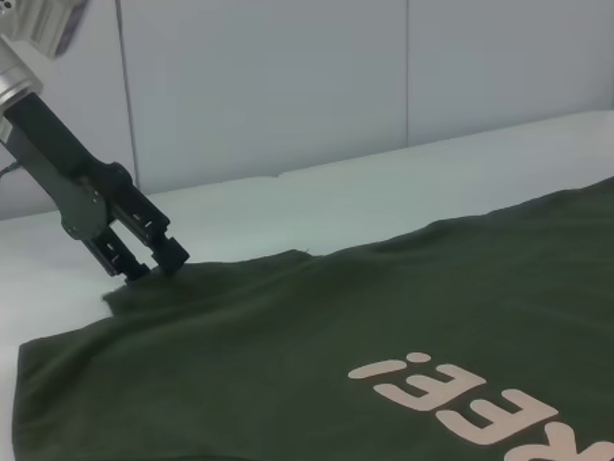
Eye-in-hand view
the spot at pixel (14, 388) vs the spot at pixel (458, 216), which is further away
the spot at pixel (458, 216)
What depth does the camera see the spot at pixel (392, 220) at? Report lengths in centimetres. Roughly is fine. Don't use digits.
seventy-five centimetres
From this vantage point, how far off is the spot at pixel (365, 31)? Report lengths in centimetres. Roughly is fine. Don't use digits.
one hundred four centimetres
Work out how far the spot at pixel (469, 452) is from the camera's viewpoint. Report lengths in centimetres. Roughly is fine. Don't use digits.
thirty-six centimetres
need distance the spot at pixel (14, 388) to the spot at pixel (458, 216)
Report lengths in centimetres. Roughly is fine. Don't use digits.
forty-four centimetres
